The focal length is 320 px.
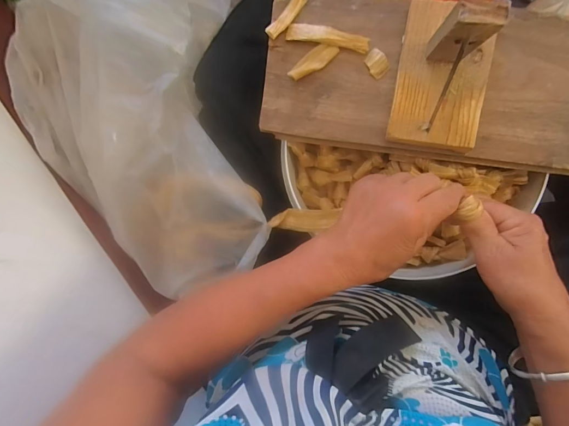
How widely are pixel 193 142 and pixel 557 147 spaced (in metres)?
0.40

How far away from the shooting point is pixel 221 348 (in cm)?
27.4

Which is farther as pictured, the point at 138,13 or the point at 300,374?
the point at 138,13

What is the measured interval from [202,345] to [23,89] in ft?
1.67

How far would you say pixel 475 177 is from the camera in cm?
32.8

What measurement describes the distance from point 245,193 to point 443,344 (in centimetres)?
25.5

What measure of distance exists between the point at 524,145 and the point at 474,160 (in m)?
0.05

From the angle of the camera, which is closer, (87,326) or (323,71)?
(323,71)

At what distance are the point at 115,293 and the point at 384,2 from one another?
50.8 centimetres

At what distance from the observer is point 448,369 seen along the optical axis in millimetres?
259

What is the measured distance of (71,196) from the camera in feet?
1.82

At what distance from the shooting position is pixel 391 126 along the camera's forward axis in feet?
1.06

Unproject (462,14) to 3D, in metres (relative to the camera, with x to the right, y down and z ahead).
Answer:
(0.125, -0.139, 0.210)

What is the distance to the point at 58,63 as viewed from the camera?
0.51 metres

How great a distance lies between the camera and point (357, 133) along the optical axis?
1.141 ft

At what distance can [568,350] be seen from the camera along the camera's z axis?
0.717 ft

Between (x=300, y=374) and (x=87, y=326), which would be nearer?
(x=300, y=374)

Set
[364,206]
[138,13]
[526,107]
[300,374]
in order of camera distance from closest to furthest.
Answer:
[300,374]
[364,206]
[526,107]
[138,13]

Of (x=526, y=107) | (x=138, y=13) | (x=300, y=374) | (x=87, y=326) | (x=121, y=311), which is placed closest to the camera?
(x=300, y=374)

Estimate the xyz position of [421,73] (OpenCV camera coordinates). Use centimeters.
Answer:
(14.0, -14.2, 31.0)

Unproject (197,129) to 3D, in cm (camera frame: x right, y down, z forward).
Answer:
(-10.3, -10.0, 40.0)

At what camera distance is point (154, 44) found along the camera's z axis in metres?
0.38

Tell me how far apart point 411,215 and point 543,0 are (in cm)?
59.3
